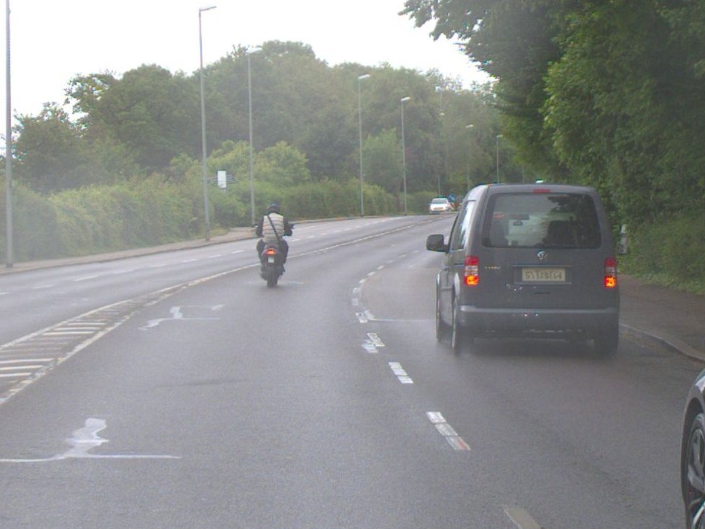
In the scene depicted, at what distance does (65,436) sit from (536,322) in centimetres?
947

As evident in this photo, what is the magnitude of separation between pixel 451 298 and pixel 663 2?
438 inches

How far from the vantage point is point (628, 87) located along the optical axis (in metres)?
45.1

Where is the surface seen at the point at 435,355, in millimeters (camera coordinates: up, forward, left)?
(-937, 25968, -857)

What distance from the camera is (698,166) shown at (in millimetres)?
43351

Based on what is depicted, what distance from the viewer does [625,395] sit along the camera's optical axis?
21.0 metres

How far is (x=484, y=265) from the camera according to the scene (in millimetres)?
25688

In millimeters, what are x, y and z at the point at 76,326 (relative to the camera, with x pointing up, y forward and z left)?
(-779, 31493, 3484)

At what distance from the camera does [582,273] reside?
25.3 metres

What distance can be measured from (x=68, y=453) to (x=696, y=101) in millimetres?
27446

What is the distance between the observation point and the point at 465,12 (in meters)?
67.5

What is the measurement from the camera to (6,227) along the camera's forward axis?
72.4m

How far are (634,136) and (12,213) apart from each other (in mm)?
29815

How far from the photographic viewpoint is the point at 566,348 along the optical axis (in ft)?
83.6

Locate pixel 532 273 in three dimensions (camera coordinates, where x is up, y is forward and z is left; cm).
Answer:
(-9, 2553, -183)

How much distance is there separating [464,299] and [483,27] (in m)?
39.1

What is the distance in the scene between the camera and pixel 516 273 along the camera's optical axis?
25547mm

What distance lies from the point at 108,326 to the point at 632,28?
41.3 feet
